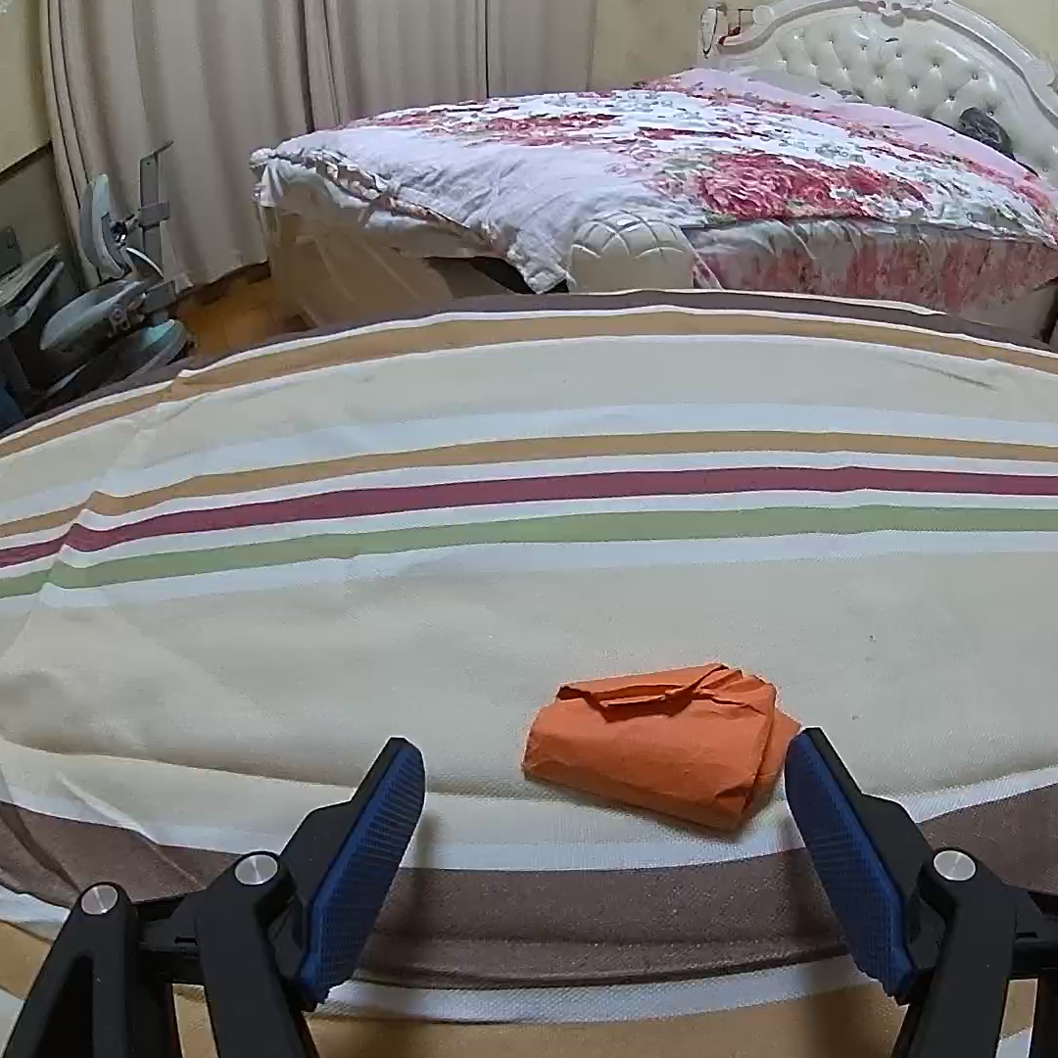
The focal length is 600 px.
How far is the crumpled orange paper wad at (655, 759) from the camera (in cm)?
13.3
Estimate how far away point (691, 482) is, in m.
0.19
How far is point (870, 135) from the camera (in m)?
1.16
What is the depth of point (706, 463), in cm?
19.7
